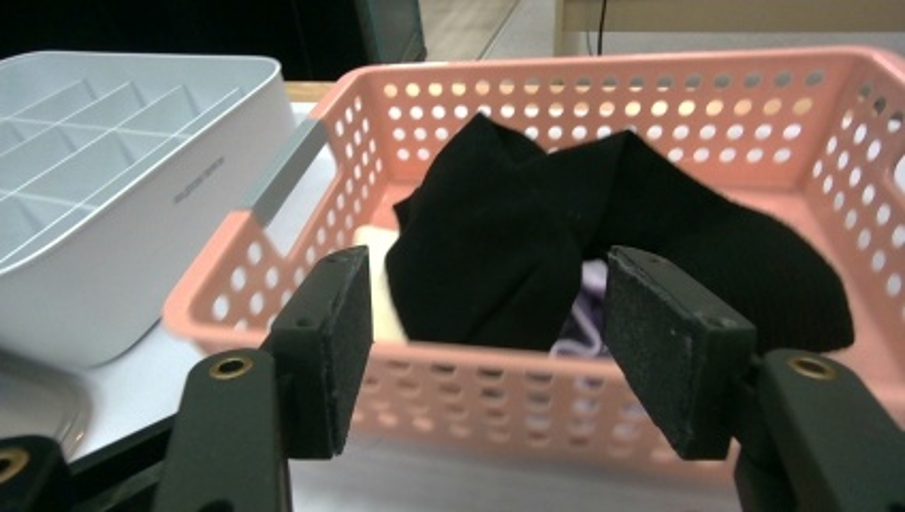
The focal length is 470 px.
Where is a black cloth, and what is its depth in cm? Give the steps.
Position in the image: (517, 212)
Edges: (400, 224), (817, 255)
Span in the image = √((817 - 400)² + (255 - 224)²) = 418 px
Physical span ≈ 18.1 cm
Distance from the camera = focal length · physical span / span in the image = 470 · 18.1 / 418 = 20.4 cm
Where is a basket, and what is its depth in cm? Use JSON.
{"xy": [773, 122], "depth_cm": 26.6}
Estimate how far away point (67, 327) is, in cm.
22.8
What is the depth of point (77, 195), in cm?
32.3
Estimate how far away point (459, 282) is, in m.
0.20
